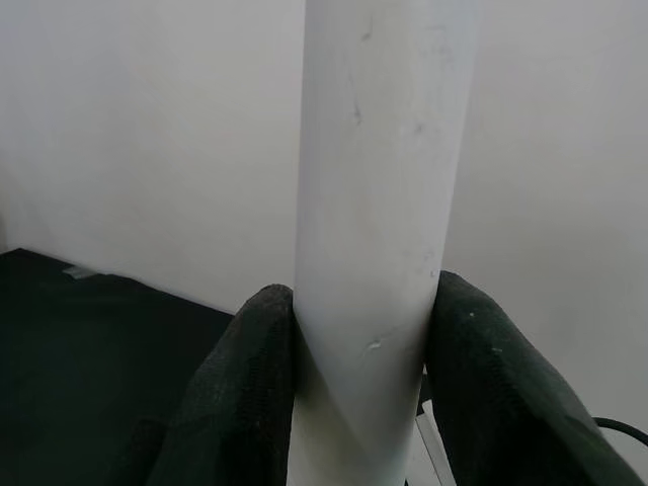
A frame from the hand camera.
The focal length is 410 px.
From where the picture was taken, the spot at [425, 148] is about 68 mm away.
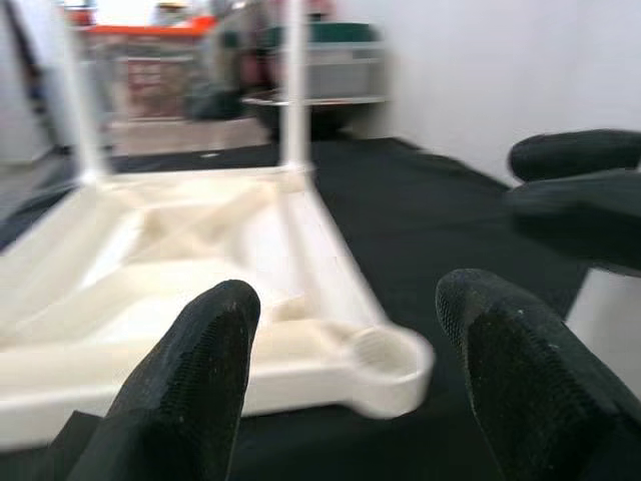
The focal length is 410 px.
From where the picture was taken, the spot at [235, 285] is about 97 mm away.
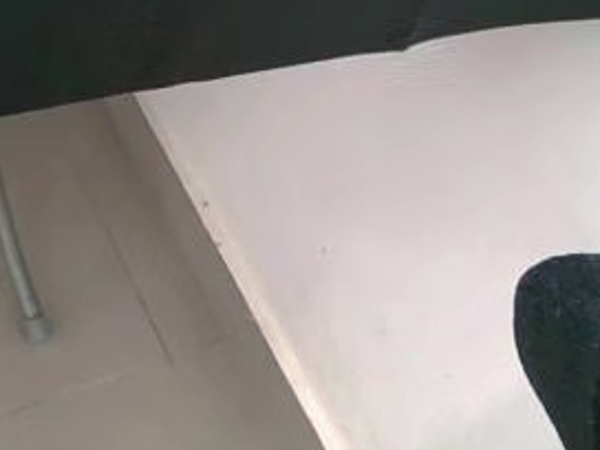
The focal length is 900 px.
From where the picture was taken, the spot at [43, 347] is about 1023 mm away.
